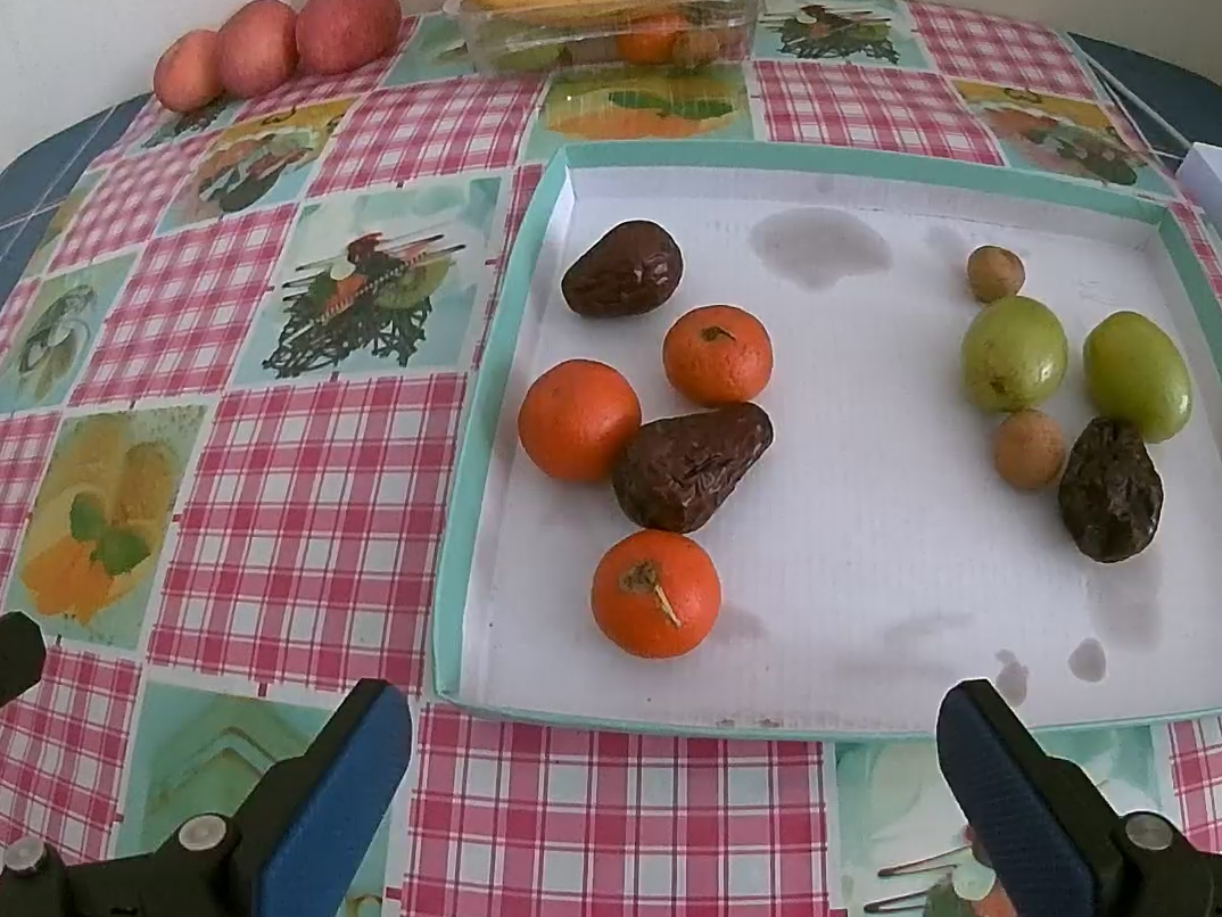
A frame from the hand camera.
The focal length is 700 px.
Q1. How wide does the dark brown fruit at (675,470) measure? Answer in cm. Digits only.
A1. 3.2

